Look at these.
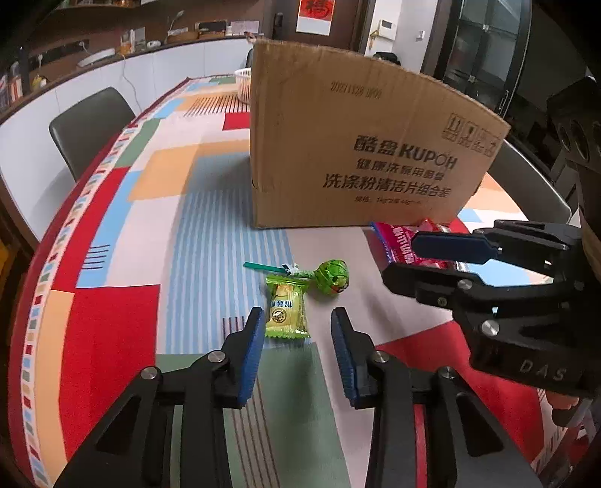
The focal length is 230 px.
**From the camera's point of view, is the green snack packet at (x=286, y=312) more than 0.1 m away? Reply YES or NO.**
YES

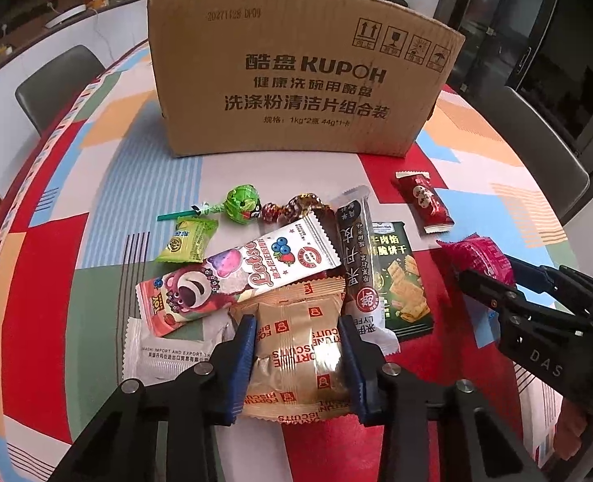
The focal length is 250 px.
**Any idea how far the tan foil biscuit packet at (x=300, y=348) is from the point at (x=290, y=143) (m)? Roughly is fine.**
0.17 m

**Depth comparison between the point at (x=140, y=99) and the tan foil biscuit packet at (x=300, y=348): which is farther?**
The point at (x=140, y=99)

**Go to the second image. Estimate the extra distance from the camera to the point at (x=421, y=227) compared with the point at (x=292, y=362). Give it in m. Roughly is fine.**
0.10 m

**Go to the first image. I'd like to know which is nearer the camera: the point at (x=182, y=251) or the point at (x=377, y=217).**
The point at (x=182, y=251)

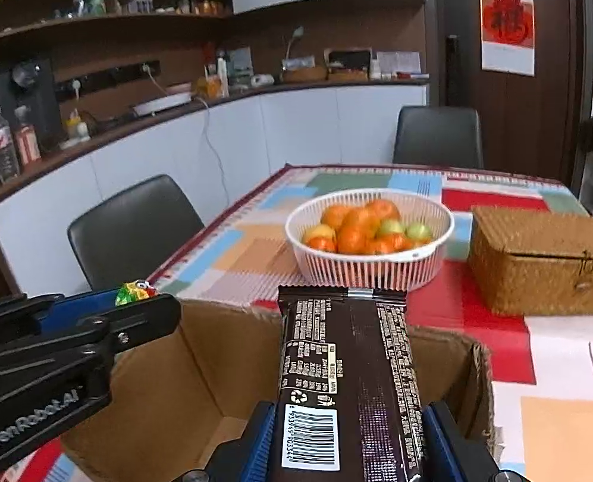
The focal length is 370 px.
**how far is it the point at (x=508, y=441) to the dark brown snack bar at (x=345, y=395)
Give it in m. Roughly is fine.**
0.26 m

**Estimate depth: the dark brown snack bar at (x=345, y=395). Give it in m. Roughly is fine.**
0.11 m

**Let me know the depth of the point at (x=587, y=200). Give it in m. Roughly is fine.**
1.64 m

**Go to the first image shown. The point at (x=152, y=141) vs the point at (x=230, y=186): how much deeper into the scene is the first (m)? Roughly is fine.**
0.06 m

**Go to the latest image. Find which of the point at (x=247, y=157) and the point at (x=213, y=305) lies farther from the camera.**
The point at (x=247, y=157)

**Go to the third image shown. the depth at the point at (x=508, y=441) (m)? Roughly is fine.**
0.25 m

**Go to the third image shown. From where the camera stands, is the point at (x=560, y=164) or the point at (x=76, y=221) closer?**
The point at (x=76, y=221)

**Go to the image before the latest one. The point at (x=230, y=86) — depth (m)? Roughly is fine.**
0.15 m

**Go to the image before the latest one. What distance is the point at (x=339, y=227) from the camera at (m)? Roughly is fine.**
0.16 m

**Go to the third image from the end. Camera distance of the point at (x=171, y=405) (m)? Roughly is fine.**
0.06 m

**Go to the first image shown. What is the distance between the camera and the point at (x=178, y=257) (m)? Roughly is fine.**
0.17 m

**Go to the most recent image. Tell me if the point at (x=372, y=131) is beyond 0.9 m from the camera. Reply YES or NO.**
YES

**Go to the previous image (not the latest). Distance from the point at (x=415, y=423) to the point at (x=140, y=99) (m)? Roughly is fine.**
0.42 m

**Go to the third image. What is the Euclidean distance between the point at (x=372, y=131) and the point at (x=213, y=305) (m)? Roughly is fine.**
1.73 m

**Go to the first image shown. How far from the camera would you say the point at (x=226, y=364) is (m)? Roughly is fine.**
0.08 m

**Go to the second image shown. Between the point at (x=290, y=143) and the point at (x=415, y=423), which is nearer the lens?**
The point at (x=415, y=423)

